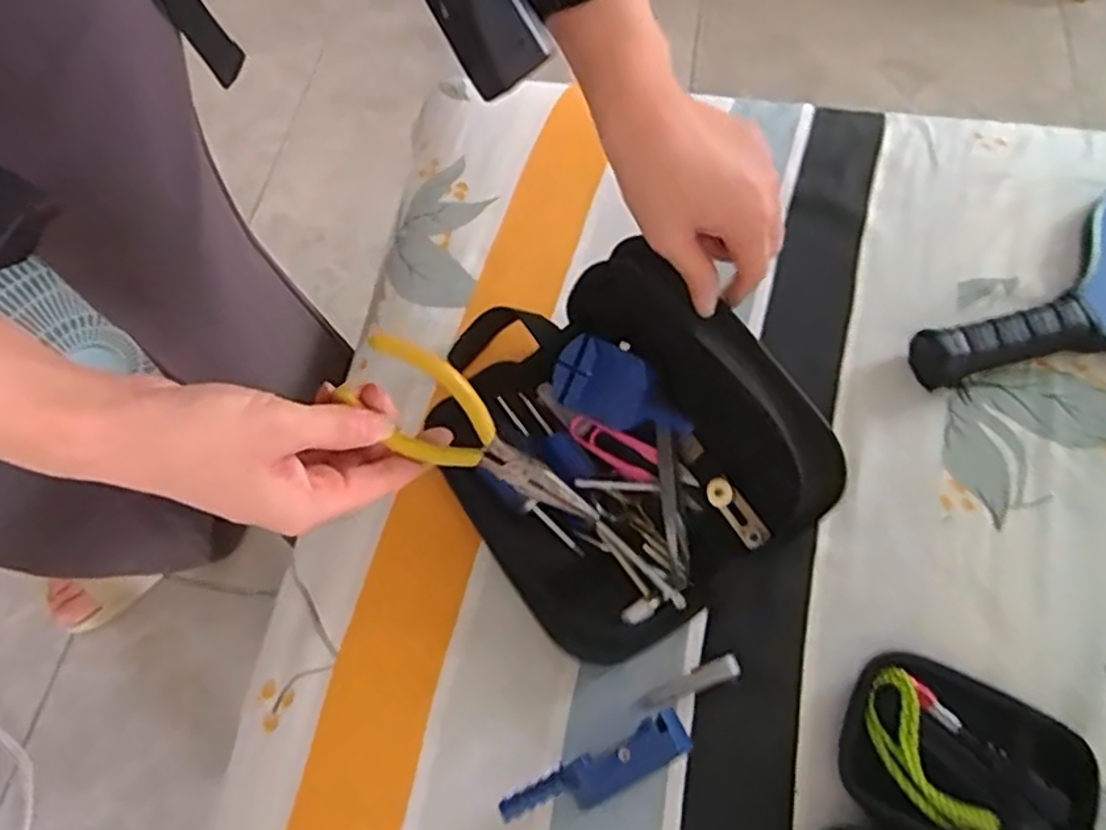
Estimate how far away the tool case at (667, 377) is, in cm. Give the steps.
Edge pixels: (478, 316), (702, 609)
Real size ≈ 21.7 cm
Apparent size = √((702 − 478)² + (609 − 316)²) = 369 px
Focal length ≈ 760 px
Distance from the camera = focal length × real size ÷ apparent size = 760 × 21.7 ÷ 369 = 44.7 cm
